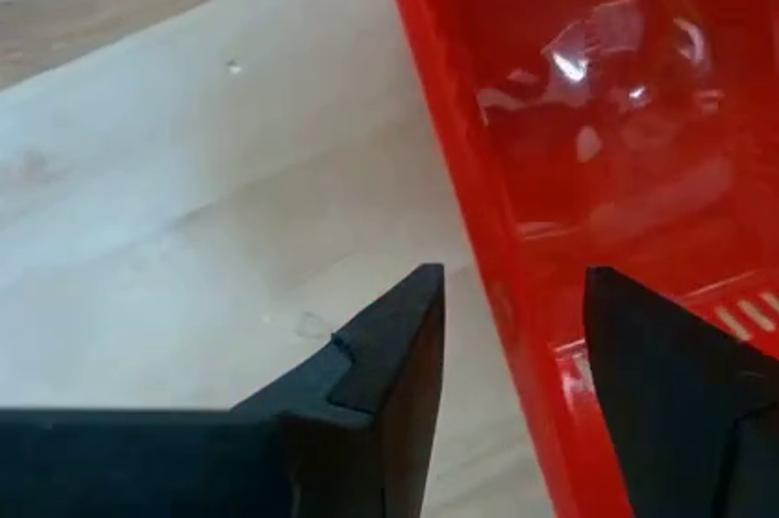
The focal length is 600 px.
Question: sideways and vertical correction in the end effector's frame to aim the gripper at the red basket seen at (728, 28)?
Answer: Right: 0.059 meters, then up: 0.042 meters.

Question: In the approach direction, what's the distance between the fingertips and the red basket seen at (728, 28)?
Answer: Around 0.069 meters.

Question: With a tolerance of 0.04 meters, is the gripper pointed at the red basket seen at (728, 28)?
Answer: No.

